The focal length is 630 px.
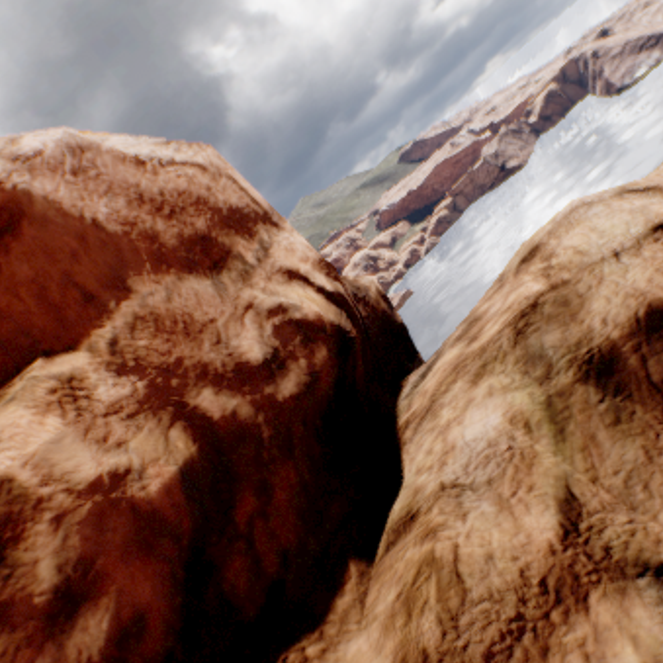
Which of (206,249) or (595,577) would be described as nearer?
(595,577)

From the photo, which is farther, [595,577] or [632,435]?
[632,435]

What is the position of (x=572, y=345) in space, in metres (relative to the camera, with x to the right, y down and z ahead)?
(1.62, 0.10, 4.01)

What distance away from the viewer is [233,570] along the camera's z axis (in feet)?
10.8

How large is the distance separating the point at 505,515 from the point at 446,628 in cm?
78

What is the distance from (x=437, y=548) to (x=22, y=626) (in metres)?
1.83

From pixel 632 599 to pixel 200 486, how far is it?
7.35 feet

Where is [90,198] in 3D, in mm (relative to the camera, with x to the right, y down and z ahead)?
(-1548, -851, 4476)

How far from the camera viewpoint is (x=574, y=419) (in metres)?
3.64

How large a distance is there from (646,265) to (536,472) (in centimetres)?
166

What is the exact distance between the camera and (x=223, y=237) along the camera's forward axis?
4.93 metres

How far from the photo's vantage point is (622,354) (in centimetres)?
364

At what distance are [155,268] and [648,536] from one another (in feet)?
11.2

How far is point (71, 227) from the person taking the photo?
4225mm

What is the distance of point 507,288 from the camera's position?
205 inches

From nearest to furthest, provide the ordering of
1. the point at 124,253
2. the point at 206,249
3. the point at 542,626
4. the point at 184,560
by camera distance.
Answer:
the point at 542,626, the point at 184,560, the point at 124,253, the point at 206,249

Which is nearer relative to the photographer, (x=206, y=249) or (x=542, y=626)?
(x=542, y=626)

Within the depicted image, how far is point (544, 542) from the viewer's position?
10.0 feet

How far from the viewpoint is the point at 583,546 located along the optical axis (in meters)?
2.99

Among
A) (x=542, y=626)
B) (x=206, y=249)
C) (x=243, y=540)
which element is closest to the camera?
(x=542, y=626)

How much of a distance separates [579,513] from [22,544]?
2.68m

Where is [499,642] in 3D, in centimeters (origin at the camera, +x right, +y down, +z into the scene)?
(78, 144, 271)

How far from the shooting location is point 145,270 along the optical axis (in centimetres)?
429
